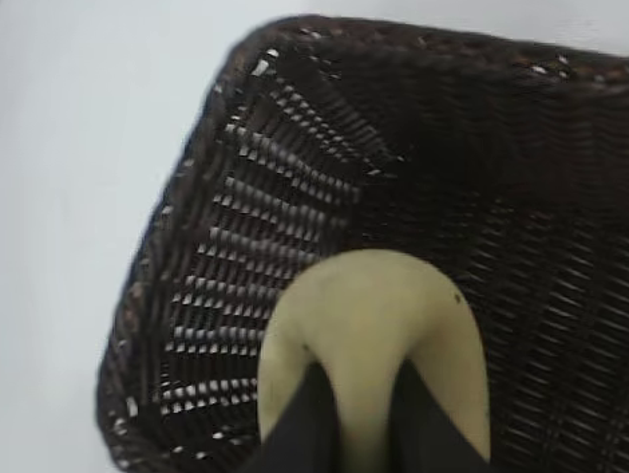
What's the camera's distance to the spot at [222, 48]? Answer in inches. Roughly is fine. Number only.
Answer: 18
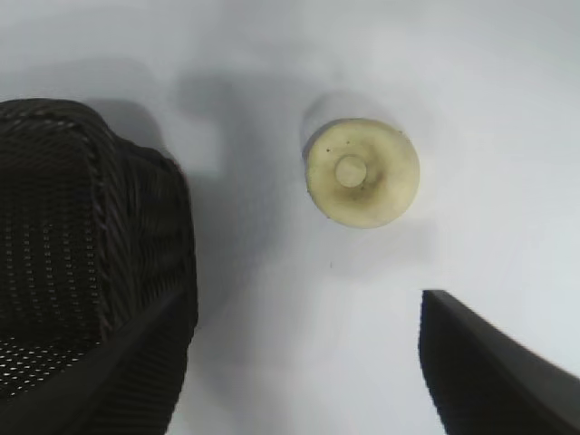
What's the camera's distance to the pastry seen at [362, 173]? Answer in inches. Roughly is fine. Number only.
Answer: 10
